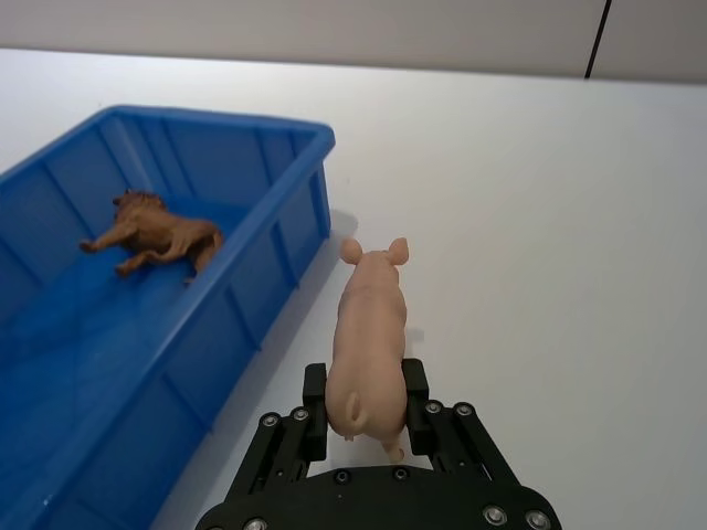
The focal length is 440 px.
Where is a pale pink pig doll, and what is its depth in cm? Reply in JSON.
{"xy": [369, 325], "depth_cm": 16.5}
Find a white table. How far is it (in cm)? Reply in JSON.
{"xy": [529, 200], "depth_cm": 30.6}
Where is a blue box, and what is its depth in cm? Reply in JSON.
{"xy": [257, 282], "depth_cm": 21.9}
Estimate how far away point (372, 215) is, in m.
0.308
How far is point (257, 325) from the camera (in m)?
0.230
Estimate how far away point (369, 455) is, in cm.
19.3
